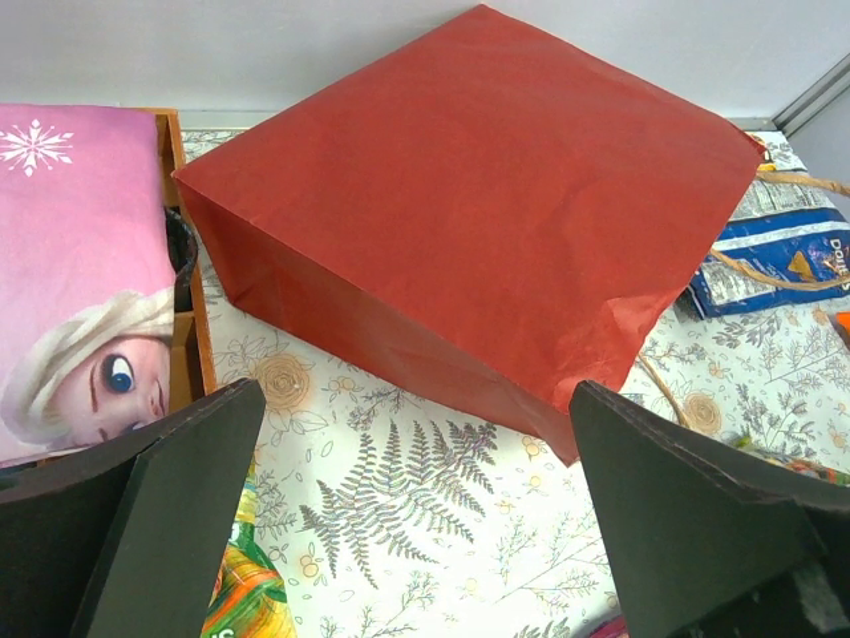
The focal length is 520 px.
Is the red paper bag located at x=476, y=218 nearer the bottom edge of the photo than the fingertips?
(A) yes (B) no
(B)
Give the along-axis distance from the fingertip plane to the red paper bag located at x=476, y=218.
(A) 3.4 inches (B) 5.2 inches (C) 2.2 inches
(B)
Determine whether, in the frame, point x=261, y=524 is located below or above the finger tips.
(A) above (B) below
(B)
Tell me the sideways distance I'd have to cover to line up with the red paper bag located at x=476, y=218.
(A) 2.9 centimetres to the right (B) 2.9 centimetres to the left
(A)
